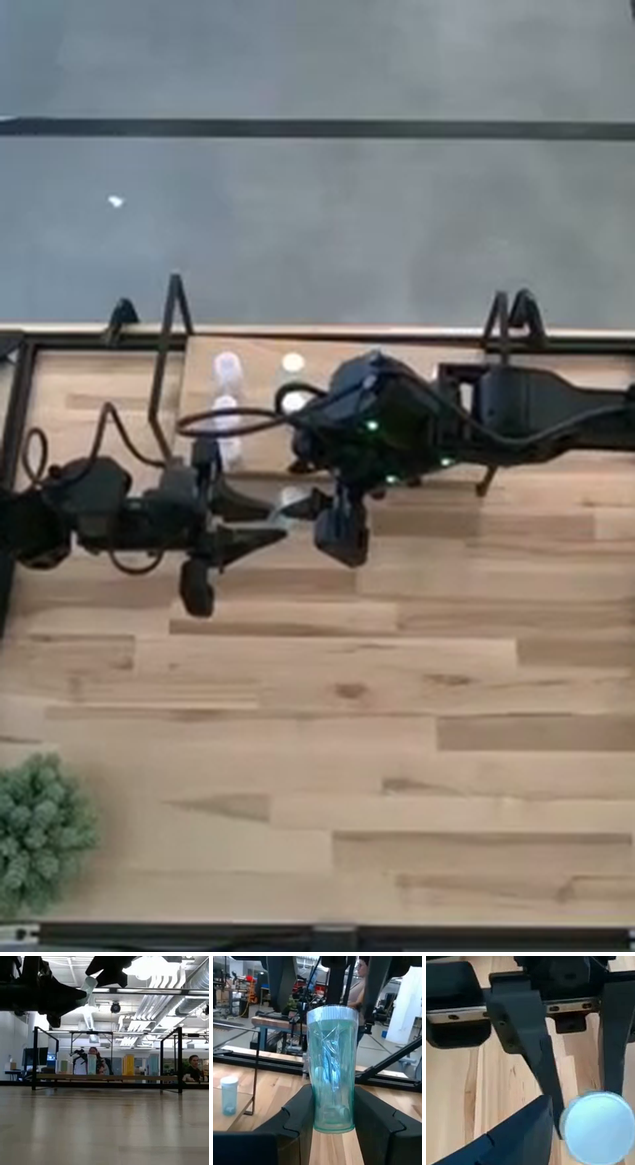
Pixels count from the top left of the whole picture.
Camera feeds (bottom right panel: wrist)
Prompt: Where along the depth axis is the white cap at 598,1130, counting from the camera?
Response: About 11.8 cm from the camera.

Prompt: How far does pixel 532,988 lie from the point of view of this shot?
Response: Roughly 17.8 cm from the viewpoint.

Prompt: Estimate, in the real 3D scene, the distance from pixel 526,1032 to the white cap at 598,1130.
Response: Approximately 7.4 cm.

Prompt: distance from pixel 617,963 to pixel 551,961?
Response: Somewhere around 31.1 cm.

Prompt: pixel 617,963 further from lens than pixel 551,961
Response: Yes.

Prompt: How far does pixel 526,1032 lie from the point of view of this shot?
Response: It's roughly 17.1 cm from the lens.

